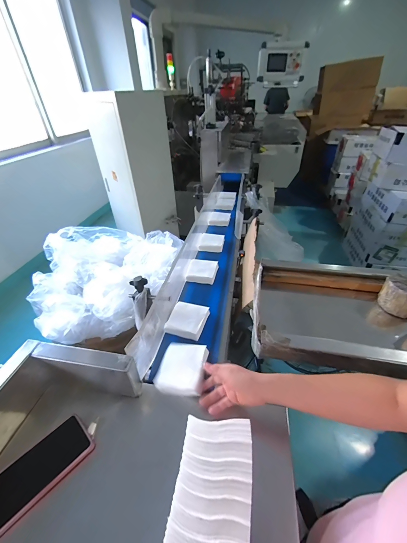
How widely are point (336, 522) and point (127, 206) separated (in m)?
1.920

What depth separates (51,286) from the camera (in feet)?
3.395

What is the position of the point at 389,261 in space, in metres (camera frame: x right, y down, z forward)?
(1.554, -0.087, 1.978)

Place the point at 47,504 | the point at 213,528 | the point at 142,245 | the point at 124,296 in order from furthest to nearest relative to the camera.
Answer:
the point at 142,245, the point at 124,296, the point at 47,504, the point at 213,528

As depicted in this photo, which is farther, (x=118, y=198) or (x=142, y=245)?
(x=118, y=198)

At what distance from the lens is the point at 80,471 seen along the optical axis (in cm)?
40.0

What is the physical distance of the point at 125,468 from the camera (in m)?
0.432

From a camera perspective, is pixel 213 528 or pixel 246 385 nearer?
pixel 213 528

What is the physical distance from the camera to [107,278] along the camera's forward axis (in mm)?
1044

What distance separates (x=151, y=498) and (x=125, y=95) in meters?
1.644

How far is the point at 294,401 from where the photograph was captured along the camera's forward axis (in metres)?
0.380

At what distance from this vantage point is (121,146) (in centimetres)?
149.5

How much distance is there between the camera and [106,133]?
5.134 ft

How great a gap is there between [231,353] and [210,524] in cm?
89.2

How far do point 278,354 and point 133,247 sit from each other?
0.952 m

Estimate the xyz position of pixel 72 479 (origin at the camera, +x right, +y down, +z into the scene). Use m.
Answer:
(-0.215, 0.342, 0.389)

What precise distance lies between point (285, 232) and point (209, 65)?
111.1 cm

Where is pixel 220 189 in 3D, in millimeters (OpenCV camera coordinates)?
(102, -498, 1441)

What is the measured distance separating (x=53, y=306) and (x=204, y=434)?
0.750 metres

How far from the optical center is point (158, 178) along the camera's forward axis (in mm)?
1694

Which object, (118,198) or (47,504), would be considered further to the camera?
(118,198)

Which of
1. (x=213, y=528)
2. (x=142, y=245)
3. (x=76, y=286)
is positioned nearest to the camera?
(x=213, y=528)

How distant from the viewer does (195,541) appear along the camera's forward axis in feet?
0.876
